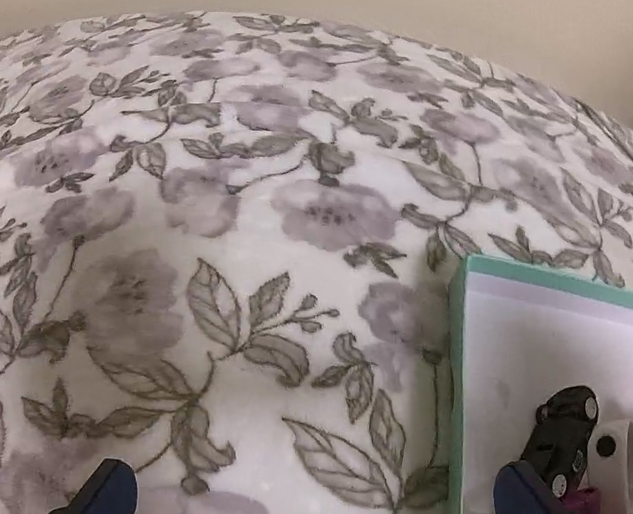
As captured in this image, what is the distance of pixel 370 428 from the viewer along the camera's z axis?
0.186 m

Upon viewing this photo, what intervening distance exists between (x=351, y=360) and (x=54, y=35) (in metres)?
0.551

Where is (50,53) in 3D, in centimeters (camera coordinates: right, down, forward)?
(-30.7, -26.2, 39.3)

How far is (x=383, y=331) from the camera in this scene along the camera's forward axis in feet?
0.710

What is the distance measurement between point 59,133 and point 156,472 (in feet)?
0.936

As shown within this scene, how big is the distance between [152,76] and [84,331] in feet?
0.837

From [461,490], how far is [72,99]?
416 mm

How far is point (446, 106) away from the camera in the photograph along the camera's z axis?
34.9 cm

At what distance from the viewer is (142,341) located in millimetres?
201

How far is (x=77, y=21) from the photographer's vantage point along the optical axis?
450 millimetres

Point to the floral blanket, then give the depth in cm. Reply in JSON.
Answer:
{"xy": [177, 282], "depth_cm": 22.3}

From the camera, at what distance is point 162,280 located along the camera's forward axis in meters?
0.223

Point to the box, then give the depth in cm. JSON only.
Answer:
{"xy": [459, 394], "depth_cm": 17.5}

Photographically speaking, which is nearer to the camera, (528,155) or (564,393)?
(564,393)

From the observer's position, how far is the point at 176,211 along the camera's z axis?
0.252 m

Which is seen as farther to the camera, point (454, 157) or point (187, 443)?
point (454, 157)

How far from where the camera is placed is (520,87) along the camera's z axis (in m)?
0.401

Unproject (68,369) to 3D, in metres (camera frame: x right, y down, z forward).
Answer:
(-0.129, 0.053, 0.187)

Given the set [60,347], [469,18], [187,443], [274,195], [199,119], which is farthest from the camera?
[469,18]
